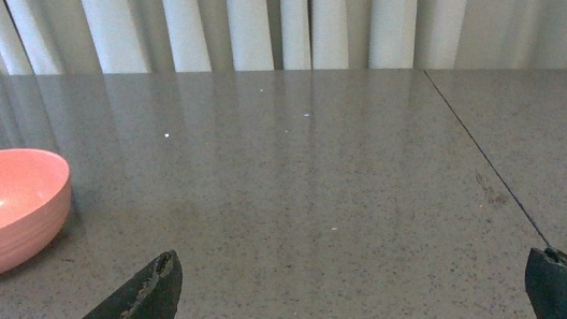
How much reach is still needed along the approach axis to get level with the bowl at pixel [16, 190]? Give it in centimeters.
24.0
Which direction and how far sideways to align the fingertips with the bowl at pixel [16, 190]? Give it in centimeters. Use signs: + is right.
-26.8
